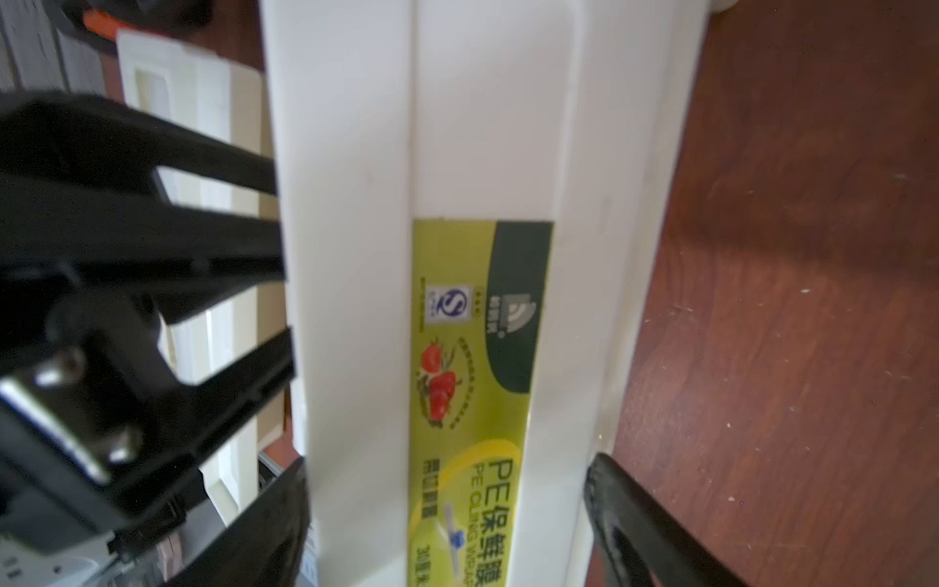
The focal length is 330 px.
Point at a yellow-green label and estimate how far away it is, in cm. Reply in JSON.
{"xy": [480, 263], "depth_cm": 6.6}
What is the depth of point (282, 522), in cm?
7.2
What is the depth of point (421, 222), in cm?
6.2
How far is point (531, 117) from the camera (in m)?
0.061
